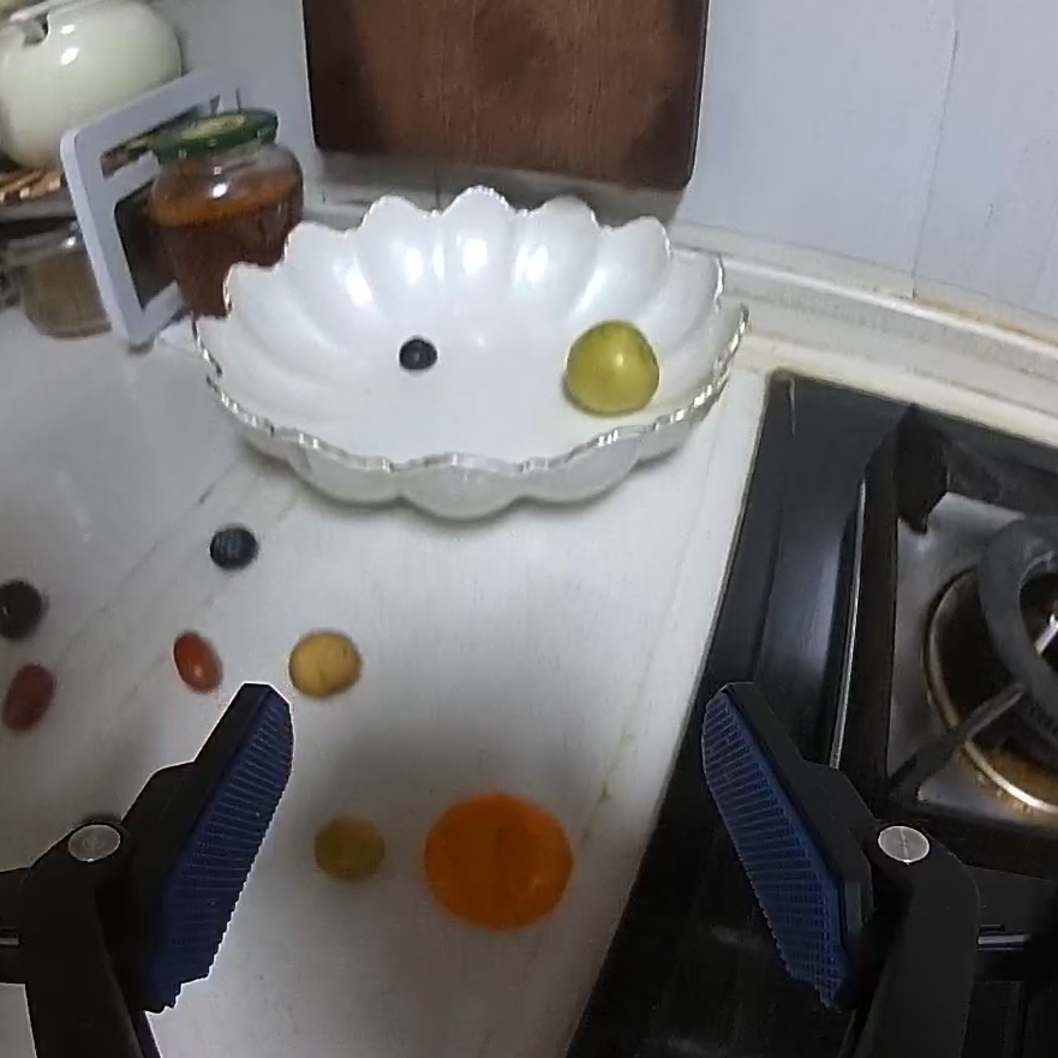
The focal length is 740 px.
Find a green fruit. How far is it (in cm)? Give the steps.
Pixel: (609, 363)
Edges: (566, 368), (658, 368)
Size in pixels = 658 - 566 = 92 px
Real size ~ 4.7 cm
Depth = focal length * real size / size in pixels = 740 * 4.7 / 92 = 37.8 cm
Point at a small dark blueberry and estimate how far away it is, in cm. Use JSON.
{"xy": [235, 547], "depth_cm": 31.8}
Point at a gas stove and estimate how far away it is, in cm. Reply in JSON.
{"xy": [1050, 661], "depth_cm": 21.9}
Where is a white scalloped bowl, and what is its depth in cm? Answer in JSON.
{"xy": [496, 286], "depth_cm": 47.5}
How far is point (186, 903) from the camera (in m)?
0.069
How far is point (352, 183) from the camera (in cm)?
53.2
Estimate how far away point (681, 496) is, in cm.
35.2
